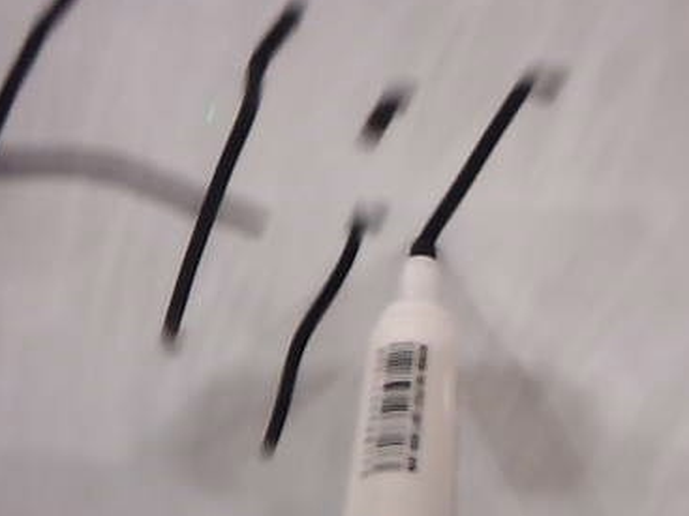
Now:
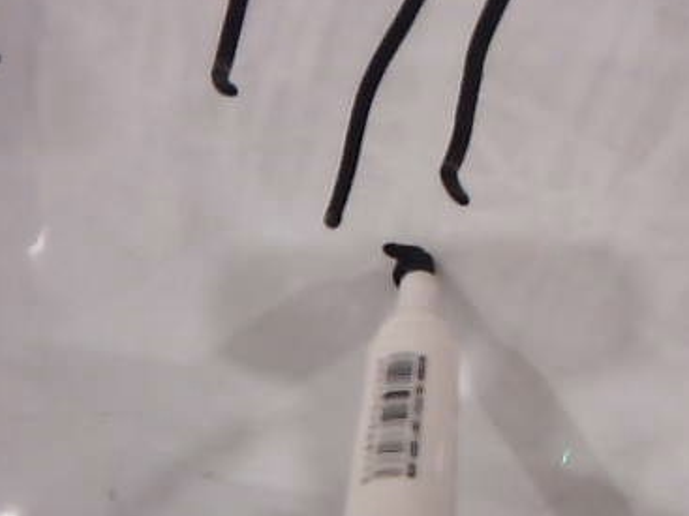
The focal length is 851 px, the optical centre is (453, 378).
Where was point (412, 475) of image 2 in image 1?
moved
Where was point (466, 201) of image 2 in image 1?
hidden
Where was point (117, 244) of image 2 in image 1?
[68, 474]
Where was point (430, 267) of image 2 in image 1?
hidden
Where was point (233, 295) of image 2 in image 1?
out of view
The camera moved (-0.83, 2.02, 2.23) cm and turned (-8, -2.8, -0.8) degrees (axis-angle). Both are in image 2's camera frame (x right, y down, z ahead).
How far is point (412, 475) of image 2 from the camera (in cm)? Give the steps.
Same point in image 1: it moved, so can't triangulate
Estimated depth: about 11.4 cm
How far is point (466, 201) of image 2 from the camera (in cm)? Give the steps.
Same point in image 1: hidden, so can't triangulate
Estimated depth: about 15.3 cm
